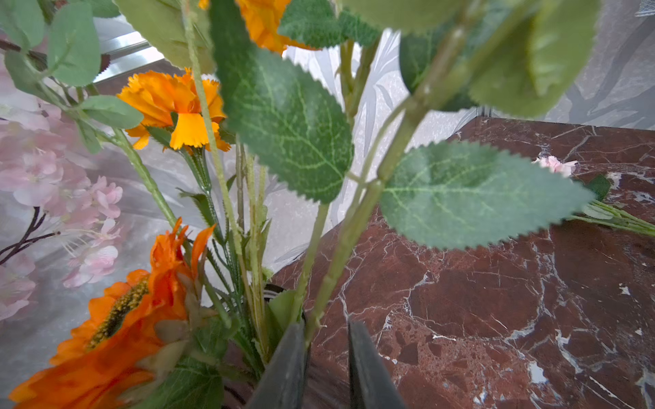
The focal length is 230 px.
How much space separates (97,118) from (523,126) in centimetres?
80.7

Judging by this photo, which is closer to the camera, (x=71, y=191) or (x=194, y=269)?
(x=194, y=269)

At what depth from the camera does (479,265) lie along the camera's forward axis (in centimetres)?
35.7

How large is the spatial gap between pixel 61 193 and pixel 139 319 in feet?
0.717

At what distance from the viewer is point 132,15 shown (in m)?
0.134

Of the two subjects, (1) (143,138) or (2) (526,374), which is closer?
(1) (143,138)

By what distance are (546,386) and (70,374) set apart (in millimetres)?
377

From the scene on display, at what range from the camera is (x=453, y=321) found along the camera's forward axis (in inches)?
12.20

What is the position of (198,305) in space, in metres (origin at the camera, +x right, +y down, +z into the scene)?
(-0.062, 0.046, 0.111)

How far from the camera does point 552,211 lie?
0.065 m

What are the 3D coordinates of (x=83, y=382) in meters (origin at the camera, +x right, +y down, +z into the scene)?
(-0.079, 0.054, 0.074)

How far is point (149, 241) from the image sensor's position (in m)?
0.355

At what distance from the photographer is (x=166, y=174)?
340 millimetres

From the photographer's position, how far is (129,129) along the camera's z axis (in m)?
0.148

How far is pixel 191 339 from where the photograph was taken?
103mm

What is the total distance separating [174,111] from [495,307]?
1.339 feet

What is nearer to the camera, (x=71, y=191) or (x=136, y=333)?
(x=136, y=333)

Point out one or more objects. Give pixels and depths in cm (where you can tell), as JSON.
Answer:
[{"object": "orange flowers", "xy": [170, 105], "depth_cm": 14.9}, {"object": "green stem", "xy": [343, 253]}]
